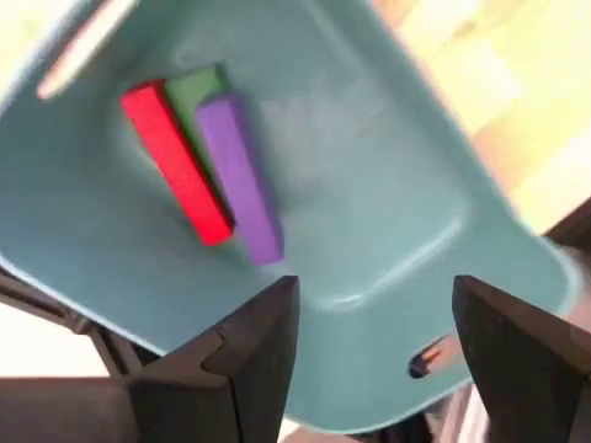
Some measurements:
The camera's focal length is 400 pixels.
> What length does the purple bar at pixel x=219, y=122 have, in millimetres? Reply in plain English.
Measured end to end, the purple bar at pixel x=219, y=122 is approximately 77 mm.
> Quick check: how far is the teal plastic tray at pixel x=398, y=220 from the red bar at pixel x=143, y=102, in millimetres? Reply in plain English.
The Euclidean distance from the teal plastic tray at pixel x=398, y=220 to the red bar at pixel x=143, y=102 measures 144 mm.
> Need the closer of the purple bar at pixel x=219, y=122 and the teal plastic tray to the camera. Reply in plain English.
Looking at the purple bar at pixel x=219, y=122 and the teal plastic tray, the camera sits closer to the purple bar.
> how wide would u say the purple bar at pixel x=219, y=122 is
(Unit: millimetres) Reply in plain English.
The purple bar at pixel x=219, y=122 has a width of 16 mm.
